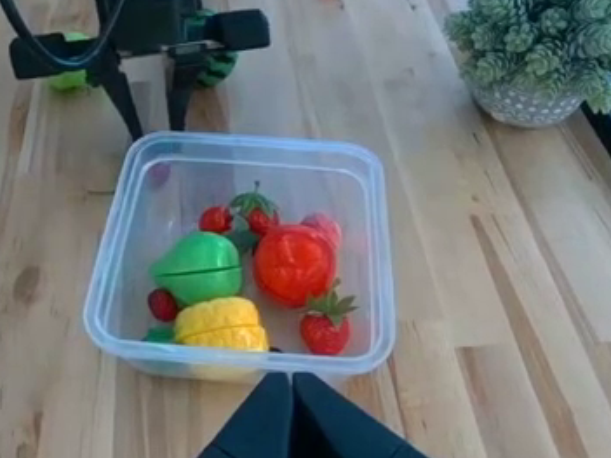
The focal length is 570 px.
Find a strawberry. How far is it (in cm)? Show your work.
Pixel: (326, 326)
Edge pixels: (307, 313), (348, 321)
Size in the image = sqrt((348 - 307)^2 + (321 - 313)^2) = 42 px
Actual size: about 2.7 cm
Distance from the camera = focal length * actual size / size in the image = 570 * 2.7 / 42 = 36.6 cm
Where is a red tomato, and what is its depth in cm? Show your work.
Pixel: (295, 255)
Edge pixels: (294, 225), (294, 307)
Size in the image = 307 - 225 = 82 px
Actual size: about 5.3 cm
Distance from the camera = focal length * actual size / size in the image = 570 * 5.3 / 82 = 36.8 cm
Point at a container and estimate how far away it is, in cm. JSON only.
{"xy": [187, 168], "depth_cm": 39.7}
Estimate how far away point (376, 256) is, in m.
0.350
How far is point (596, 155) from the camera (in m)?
0.473
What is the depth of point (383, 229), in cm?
36.0
